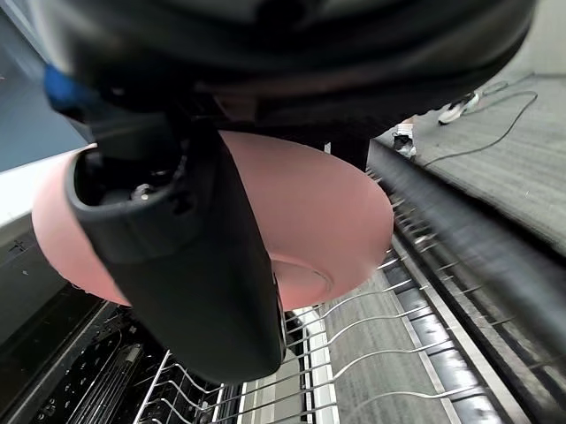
The image puts the spot at pixel (221, 330) at a depth of 0.064 m.
From where the picture was taken, the spot at pixel (256, 307) is about 0.066 m away.
Of the spot at pixel (250, 285) and the spot at pixel (348, 238), the one farther from the camera is the spot at pixel (348, 238).
The camera's distance to the spot at pixel (294, 206) comes out to 0.081 m.
Going straight from the spot at pixel (294, 206) to the spot at pixel (348, 238) covers 0.025 m.
The camera's distance to the spot at pixel (234, 223) comes out to 0.056 m.
The camera is separated from the spot at pixel (272, 294) by 0.075 m.
